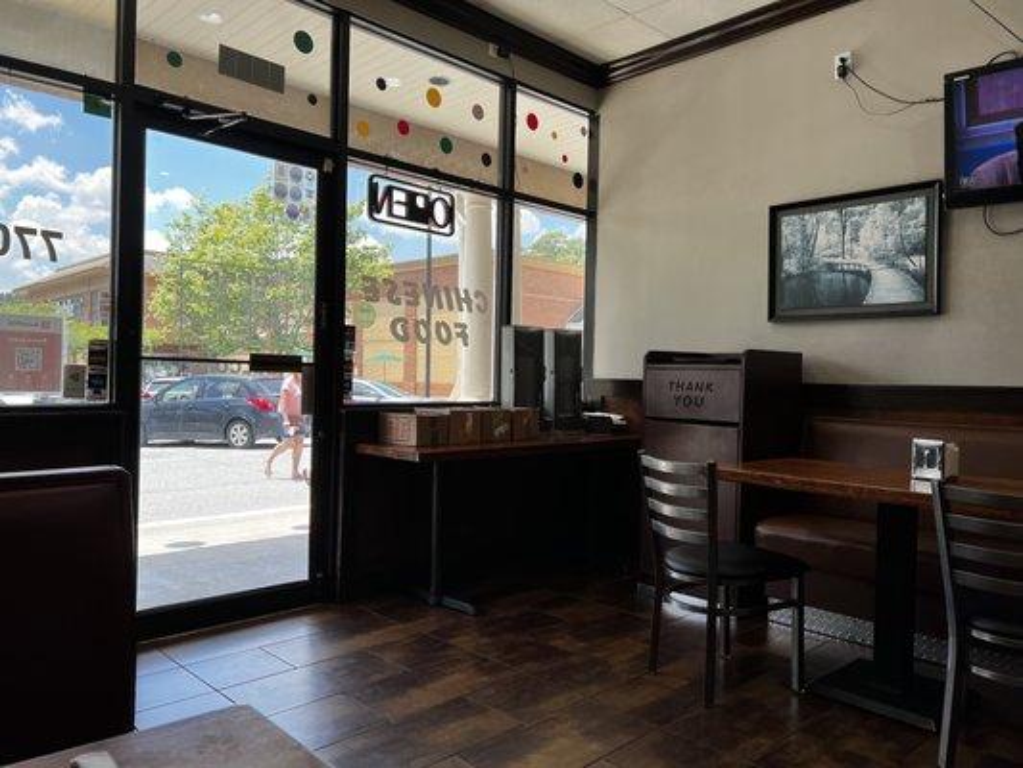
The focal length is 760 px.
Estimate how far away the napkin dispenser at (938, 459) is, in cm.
279.0
